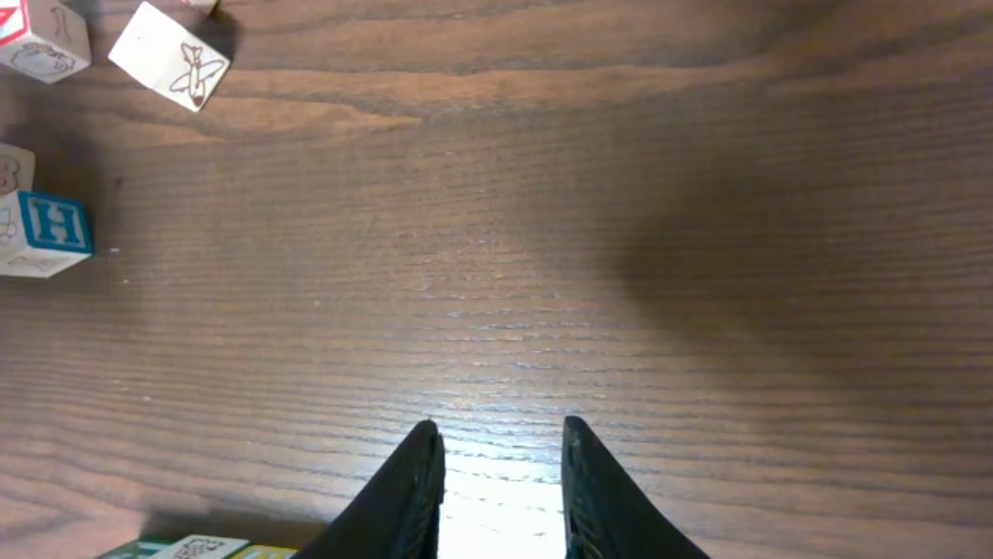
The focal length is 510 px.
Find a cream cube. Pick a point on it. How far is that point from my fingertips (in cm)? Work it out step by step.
Where the fingertips would meet: at (490, 462), depth ≈ 9.5 cm
Cream cube: at (166, 59), depth ≈ 21.5 cm
Forward = object depth - fingertip depth = 21.5 - 9.5 = 12.0 cm
Right of the fingertips ≈ -14.0 cm
Down from the fingertips ≈ -12.8 cm
Distance = sqrt(forward^2 + right^2 + down^2) = sqrt(12.0^2 + (-14.0)^2 + (-12.8)^2) = 22.4 cm
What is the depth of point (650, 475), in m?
0.183
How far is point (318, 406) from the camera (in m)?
0.215
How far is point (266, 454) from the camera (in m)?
0.219
